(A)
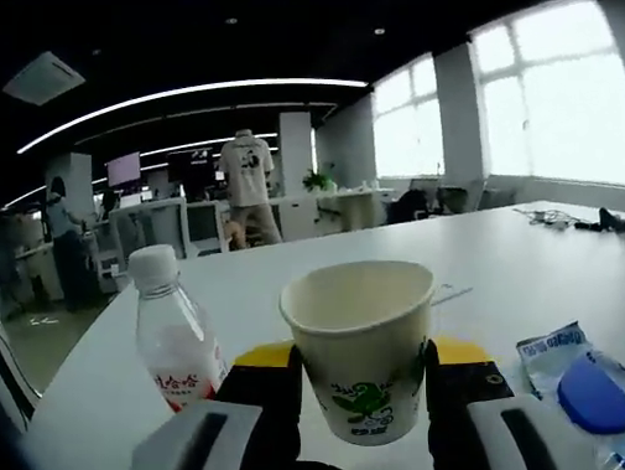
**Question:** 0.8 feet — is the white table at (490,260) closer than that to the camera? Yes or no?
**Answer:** No.

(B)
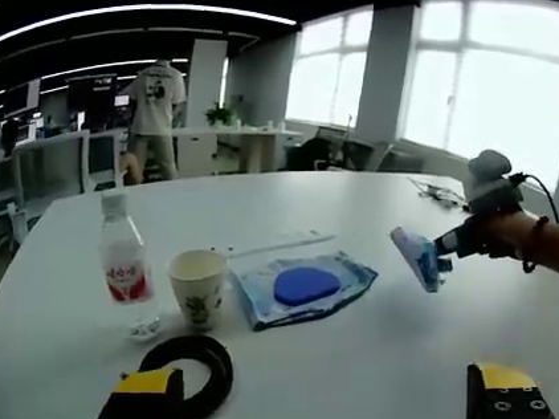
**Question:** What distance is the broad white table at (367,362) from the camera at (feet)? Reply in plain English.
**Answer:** Relative to the camera, the broad white table at (367,362) sits at a depth of 0.9 feet.

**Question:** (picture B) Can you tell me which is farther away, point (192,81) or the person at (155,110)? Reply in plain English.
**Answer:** Of point (192,81) and the person at (155,110), the more distant from the viewpoint is point (192,81).

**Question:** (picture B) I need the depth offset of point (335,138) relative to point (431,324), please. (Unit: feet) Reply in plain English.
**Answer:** The distance from the camera to point (335,138) exceeds that to point (431,324) by 8.3 feet.

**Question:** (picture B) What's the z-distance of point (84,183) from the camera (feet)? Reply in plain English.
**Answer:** Point (84,183) lies at roughly 4.0 feet from the camera.

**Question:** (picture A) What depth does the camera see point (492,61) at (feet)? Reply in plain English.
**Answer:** Point (492,61) has a depth from the camera of 6.1 feet.

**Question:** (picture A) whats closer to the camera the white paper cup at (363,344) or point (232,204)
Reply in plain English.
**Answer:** Weighing the white paper cup at (363,344) against point (232,204) for camera distance, the nearer is the white paper cup at (363,344).

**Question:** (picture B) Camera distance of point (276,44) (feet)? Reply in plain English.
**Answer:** The distance from the camera to point (276,44) is 15.3 feet.

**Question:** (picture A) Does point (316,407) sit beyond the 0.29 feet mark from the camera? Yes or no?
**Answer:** Yes.

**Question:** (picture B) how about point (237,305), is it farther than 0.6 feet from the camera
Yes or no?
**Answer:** Yes.

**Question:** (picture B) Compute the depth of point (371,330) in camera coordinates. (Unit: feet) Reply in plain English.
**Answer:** From the lens, point (371,330) is about 1.1 feet away.

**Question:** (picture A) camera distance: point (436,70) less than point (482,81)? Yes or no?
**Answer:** No.

